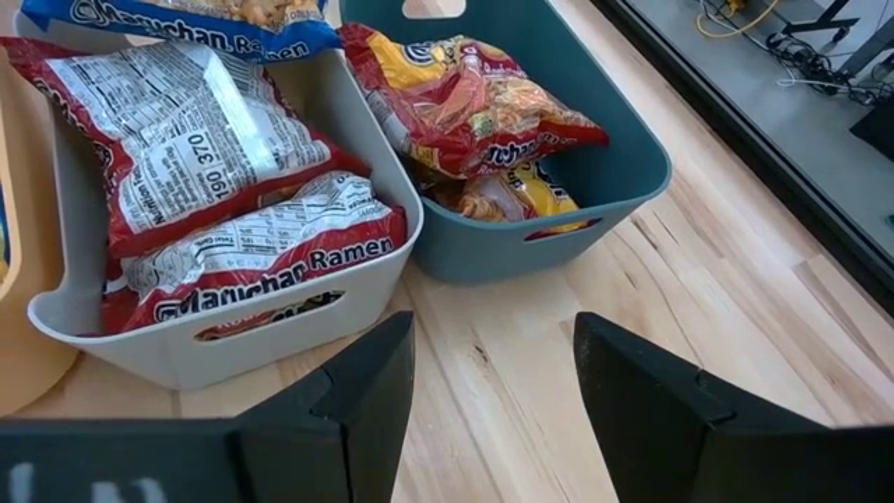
Could you estimate how far the teal bin at pixel 470,252 is from the fingertips of the gripper? Reply in plain English. -> The gap is 12.0 centimetres.
Alignment to the white bin at pixel 159,351, two components please: lateral and vertical. Reply in plain English. -> Roughly 12.1 centimetres left and 3.7 centimetres down.
For alignment with the far-corner packet at pixel 266,30, is a left correction of the hand required? -> yes
In the camera on the hand, the far-corner packet at pixel 266,30 is how much up or down from the gripper center line? Reply in plain English. -> 8.3 centimetres up in the wrist view.
How much further along its pointing direction must the tool tip go to reach the level of the far-corner packet at pixel 266,30? Reply in plain English. -> It's 16.5 centimetres.
how far in front of the tool tip is the white bin at pixel 159,351, along the approach
Reply in plain English. -> 5.1 centimetres or so.
